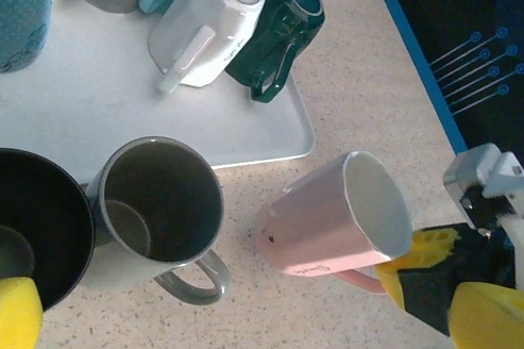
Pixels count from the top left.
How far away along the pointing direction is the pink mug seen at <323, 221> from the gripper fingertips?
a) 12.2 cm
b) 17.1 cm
b) 17.1 cm
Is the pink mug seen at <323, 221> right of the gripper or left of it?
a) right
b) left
a) right
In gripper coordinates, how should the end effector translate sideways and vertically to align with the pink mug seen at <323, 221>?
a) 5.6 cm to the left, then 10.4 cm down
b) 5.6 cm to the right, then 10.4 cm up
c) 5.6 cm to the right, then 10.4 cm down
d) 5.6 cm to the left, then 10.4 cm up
c) 5.6 cm to the right, then 10.4 cm down
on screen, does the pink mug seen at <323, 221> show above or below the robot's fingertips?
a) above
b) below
a) above
